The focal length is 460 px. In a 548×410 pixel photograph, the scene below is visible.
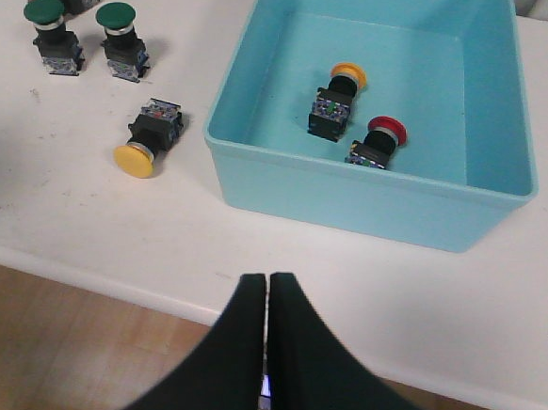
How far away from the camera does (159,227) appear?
41.0 centimetres

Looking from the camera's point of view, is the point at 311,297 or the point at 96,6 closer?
the point at 311,297

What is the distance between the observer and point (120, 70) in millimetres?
498

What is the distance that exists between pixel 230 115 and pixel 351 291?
181 mm

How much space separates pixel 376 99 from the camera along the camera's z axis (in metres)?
0.50

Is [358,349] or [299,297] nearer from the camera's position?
[299,297]

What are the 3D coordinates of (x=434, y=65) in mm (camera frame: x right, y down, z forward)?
(184, -160, 534)

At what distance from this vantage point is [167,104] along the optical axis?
0.45 metres

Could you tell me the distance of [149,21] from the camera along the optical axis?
560 mm

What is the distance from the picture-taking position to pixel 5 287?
114.9 centimetres

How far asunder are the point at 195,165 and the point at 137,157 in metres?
0.06

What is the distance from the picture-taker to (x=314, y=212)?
15.75 inches

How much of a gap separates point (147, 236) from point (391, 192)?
20.9 cm

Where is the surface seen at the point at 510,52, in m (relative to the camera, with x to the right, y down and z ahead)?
(0.206, -0.133, 0.408)

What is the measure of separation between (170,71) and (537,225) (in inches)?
15.85

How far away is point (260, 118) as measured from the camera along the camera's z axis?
481 mm

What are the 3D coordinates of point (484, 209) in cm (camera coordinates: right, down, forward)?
(15.0, 0.3, 33.6)

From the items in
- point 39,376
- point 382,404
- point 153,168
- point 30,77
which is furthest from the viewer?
point 39,376

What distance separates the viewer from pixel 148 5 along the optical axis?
1.894 ft

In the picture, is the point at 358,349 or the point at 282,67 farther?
the point at 282,67

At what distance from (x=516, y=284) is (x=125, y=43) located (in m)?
0.43

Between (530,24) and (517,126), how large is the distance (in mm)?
305

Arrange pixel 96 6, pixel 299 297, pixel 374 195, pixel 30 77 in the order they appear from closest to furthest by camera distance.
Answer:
pixel 299 297, pixel 374 195, pixel 30 77, pixel 96 6
